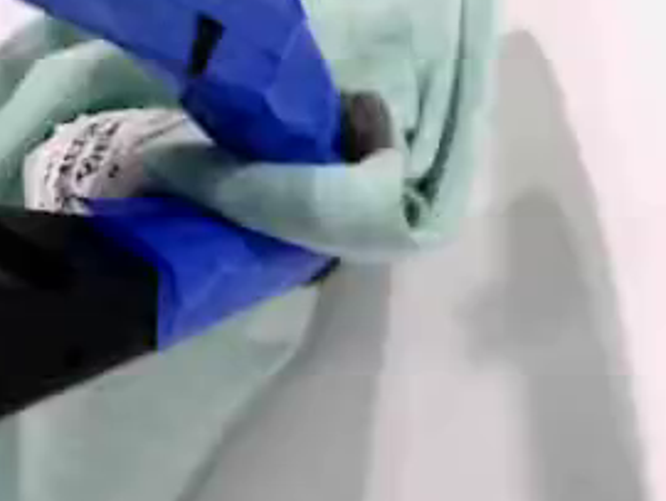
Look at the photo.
Question: How far away does the surface at [546, 475] sit from the point where this was shot (centimeters)? Roughly is fine. Number only.
Answer: 15

Question: What's the distance to the surface at [620, 203] from the camera position (centimeters)? Roughly is fine. Number only.
Answer: 16

Question: Need depth of the surface at [346, 349] from the camera. (in centimeters) Roughly is fine. Number only.
Answer: 18

Question: how far apart the surface at [620, 203] and the surface at [346, 349]
(in centimeters) Roughly is fine. Number only.
Answer: 5

Question: Let me know the depth of the surface at [420, 366]. (in centimeters) Roughly is fine. Number only.
Answer: 17

Question: In this picture, how far from the camera is the surface at [467, 339] (centimeters)? Roughly is fine. Number only.
Answer: 17

